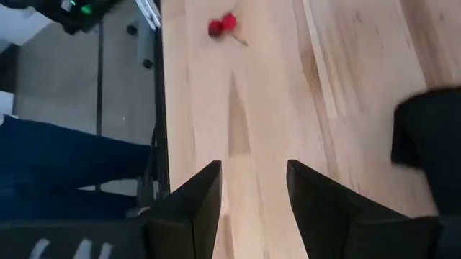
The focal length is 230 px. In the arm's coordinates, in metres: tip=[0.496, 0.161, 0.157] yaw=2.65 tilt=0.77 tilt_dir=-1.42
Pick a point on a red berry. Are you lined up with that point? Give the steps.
Red berry: pixel (215, 25)
Where the gripper would land, going straight down: (322, 177)
Offset right in the image ~ -0.117 m
Offset up in the image ~ 0.205 m
Image right, in the arm's axes = (cos(yaw), sin(yaw)) = (cos(2.65), sin(2.65)) = (-0.882, 0.472)
Image up, in the arm's axes = (-sin(yaw), cos(yaw)) = (-0.472, -0.882)
Move = offset right * image right + offset up * image up = -0.117 * (-0.882, 0.472) + 0.205 * (-0.472, -0.882) = (0.006, -0.236) m
Target = tip + move = (0.496, 0.161) + (0.006, -0.236) = (0.502, -0.075) m
Length of the move = sqrt(0.006**2 + (-0.236)**2) = 0.236 m
Lined up (within 0.02 m)? 0.236 >= 0.02, so no
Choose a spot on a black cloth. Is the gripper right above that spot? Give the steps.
Black cloth: pixel (426, 141)
Where the gripper would land, going straight down: (322, 177)
Offset right in the image ~ 0.086 m
Offset up in the image ~ 0.026 m
Image right, in the arm's axes = (cos(yaw), sin(yaw)) = (cos(2.65), sin(2.65)) = (-0.882, 0.472)
Image up, in the arm's axes = (-sin(yaw), cos(yaw)) = (-0.472, -0.882)
Move = offset right * image right + offset up * image up = 0.086 * (-0.882, 0.472) + 0.026 * (-0.472, -0.882) = (-0.088, 0.018) m
Target = tip + move = (0.496, 0.161) + (-0.088, 0.018) = (0.408, 0.179) m
Length of the move = sqrt((-0.088)**2 + 0.018**2) = 0.090 m
Lined up (within 0.02 m)? 0.090 >= 0.02, so no
